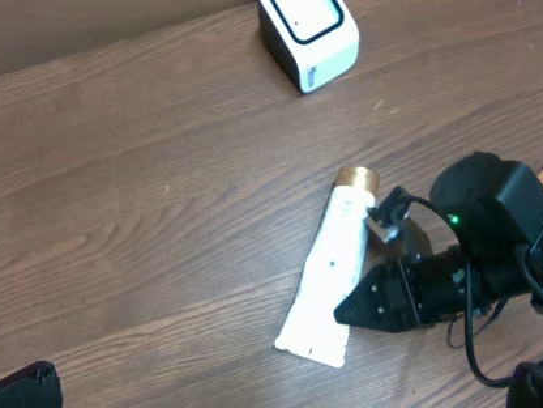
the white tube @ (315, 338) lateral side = Right
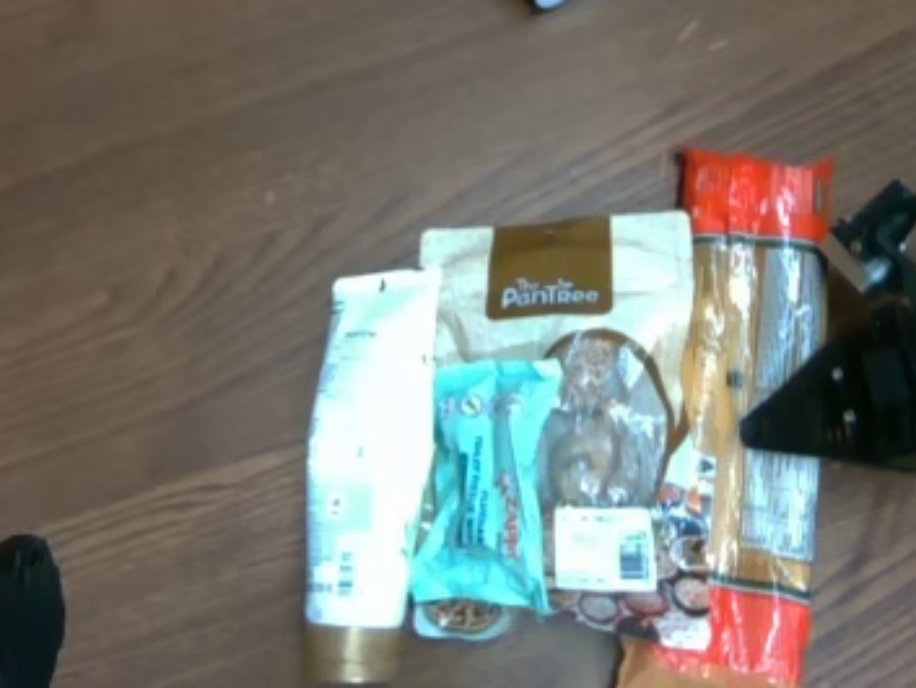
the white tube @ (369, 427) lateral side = Left
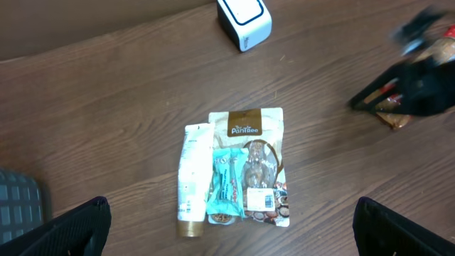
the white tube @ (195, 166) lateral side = Left
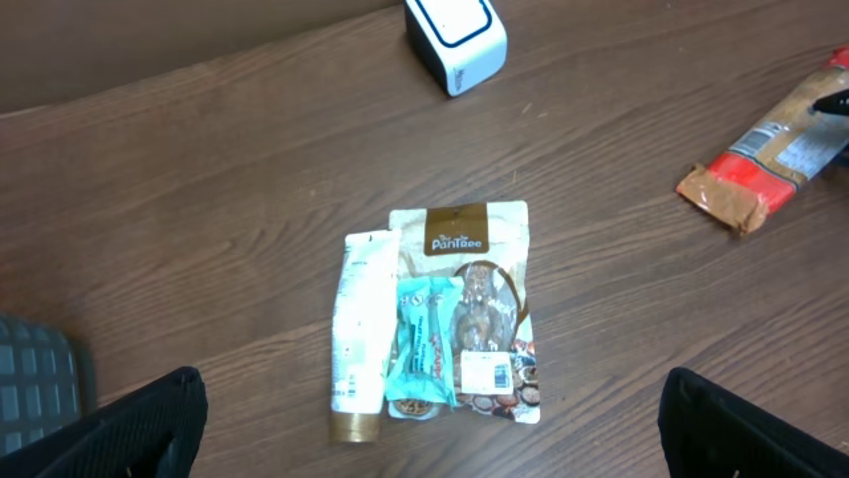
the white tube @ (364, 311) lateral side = Left
